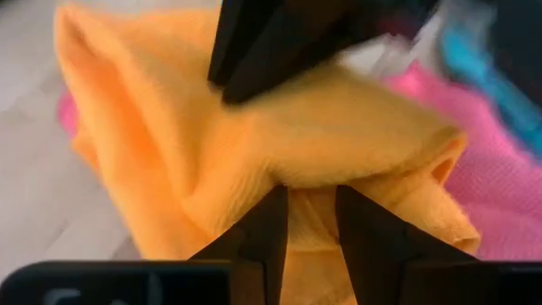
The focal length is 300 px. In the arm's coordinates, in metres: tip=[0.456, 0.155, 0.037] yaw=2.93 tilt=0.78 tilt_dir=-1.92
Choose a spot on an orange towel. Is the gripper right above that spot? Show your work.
Orange towel: pixel (188, 156)
Spot straight below the gripper: (316, 196)
Error right in the image ≈ -0.049 m
Error up in the image ≈ 0.018 m
Image right, in the arm's axes = (cos(yaw), sin(yaw)) = (cos(2.93), sin(2.93)) = (-0.978, 0.210)
Image up, in the arm's axes = (-sin(yaw), cos(yaw)) = (-0.210, -0.978)
Move = error right × image right + error up × image up = -0.049 × (-0.978, 0.210) + 0.018 × (-0.210, -0.978) = (0.044, -0.028) m
New position = tip + move = (0.456, 0.155) + (0.044, -0.028) = (0.500, 0.127) m
Distance to move = √(0.044² + (-0.028)²) = 0.052 m
Lined up (within 0.02 m)? 0.052 ≥ 0.02, so no
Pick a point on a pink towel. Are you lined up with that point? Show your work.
Pink towel: pixel (522, 198)
Spot straight below the gripper: (316, 196)
Error right in the image ≈ 0.086 m
Error up in the image ≈ 0.002 m
Image right, in the arm's axes = (cos(yaw), sin(yaw)) = (cos(2.93), sin(2.93)) = (-0.978, 0.210)
Image up, in the arm's axes = (-sin(yaw), cos(yaw)) = (-0.210, -0.978)
Move = error right × image right + error up × image up = 0.086 × (-0.978, 0.210) + 0.002 × (-0.210, -0.978) = (-0.085, 0.016) m
New position = tip + move = (0.456, 0.155) + (-0.085, 0.016) = (0.371, 0.171) m
Distance to move = √((-0.085)² + 0.016²) = 0.086 m
Lined up (within 0.02 m)? 0.086 ≥ 0.02, so no
